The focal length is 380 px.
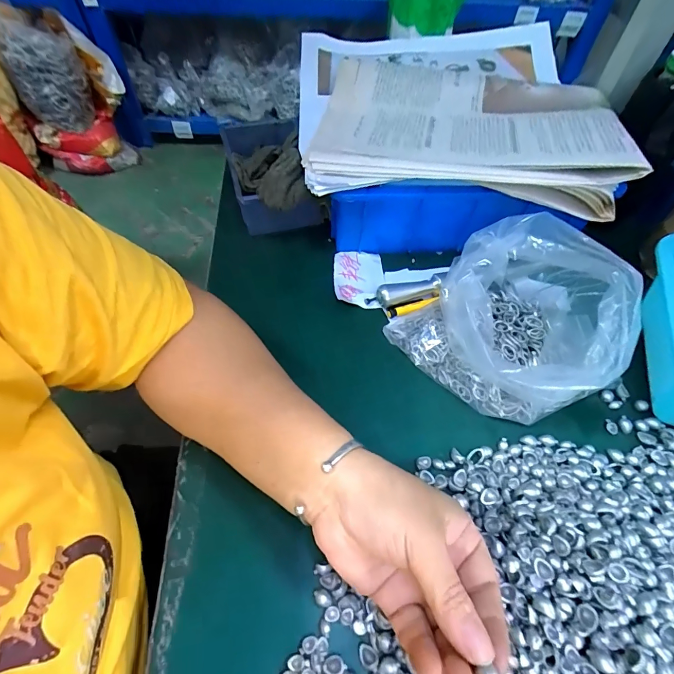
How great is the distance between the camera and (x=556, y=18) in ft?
4.244

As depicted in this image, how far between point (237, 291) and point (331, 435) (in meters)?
0.200

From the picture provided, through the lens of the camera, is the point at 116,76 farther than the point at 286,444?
Yes

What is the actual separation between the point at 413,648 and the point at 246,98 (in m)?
2.531

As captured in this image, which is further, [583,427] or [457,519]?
[583,427]

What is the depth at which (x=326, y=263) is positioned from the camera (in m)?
0.398

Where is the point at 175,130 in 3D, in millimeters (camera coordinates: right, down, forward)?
(-887, -1133, 2112)

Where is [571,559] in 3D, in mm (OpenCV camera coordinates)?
(140, 133, 229)

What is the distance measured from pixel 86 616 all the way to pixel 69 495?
6.0cm

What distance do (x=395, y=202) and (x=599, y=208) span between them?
0.174 m

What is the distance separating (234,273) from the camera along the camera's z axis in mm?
388

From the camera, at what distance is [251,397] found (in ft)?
0.814

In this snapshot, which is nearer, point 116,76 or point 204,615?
point 204,615

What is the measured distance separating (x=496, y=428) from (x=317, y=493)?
17.2 cm

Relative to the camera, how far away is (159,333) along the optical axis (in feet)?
0.805

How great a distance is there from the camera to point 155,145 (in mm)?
2175

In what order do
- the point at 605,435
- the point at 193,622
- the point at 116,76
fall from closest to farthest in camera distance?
the point at 193,622
the point at 605,435
the point at 116,76

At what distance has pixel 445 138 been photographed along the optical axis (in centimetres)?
35.5

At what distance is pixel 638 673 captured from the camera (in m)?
0.204

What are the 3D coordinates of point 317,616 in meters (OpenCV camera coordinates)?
(-0.012, 0.172, 0.237)

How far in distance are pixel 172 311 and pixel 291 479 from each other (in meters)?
0.132

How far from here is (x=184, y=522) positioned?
0.865 feet

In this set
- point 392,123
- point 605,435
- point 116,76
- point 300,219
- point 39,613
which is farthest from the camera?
point 116,76
